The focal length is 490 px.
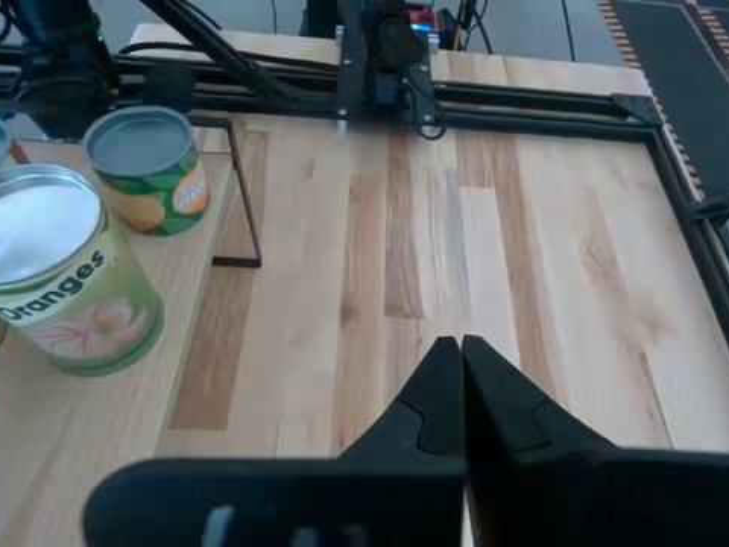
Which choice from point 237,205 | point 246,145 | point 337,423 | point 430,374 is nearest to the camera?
point 430,374

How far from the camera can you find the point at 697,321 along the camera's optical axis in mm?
501

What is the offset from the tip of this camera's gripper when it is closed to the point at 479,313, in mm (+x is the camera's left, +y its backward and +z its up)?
(-99, -391, -22)

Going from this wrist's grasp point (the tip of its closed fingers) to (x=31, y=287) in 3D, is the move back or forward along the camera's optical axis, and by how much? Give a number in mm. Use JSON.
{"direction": "forward", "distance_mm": 114}

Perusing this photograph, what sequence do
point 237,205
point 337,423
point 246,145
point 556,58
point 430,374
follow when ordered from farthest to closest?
point 556,58 > point 246,145 > point 237,205 > point 337,423 > point 430,374

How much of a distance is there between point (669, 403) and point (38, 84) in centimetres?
62.5

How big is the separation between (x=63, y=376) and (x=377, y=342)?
26.0cm

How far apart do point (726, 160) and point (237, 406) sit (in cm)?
241.5

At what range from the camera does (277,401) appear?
44.0 centimetres

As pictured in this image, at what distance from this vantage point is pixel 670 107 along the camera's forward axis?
87.96 inches

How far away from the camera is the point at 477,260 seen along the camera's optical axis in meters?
0.537

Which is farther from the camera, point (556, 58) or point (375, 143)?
point (556, 58)

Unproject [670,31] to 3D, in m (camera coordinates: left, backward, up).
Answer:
(-1.722, -2.640, 1.365)

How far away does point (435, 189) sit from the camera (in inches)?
23.44

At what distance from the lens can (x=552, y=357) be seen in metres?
0.472

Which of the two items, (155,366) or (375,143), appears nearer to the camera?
(155,366)

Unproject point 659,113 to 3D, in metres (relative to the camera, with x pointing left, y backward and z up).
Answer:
(-0.422, -0.671, 0.229)

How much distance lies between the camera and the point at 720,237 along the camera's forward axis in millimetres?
558

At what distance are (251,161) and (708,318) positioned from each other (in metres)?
0.550

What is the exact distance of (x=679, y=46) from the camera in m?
2.552

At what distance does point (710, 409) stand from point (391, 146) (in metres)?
0.459

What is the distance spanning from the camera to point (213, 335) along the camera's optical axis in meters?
0.475

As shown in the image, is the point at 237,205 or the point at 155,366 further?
the point at 237,205

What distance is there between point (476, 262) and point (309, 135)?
27.3cm

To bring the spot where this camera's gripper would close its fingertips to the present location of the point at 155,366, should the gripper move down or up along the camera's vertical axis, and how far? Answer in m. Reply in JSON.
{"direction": "down", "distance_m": 0.035}

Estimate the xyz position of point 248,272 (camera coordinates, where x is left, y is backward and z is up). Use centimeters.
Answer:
(11.8, -51.7, 0.1)

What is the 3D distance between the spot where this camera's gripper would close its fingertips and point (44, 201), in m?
0.225
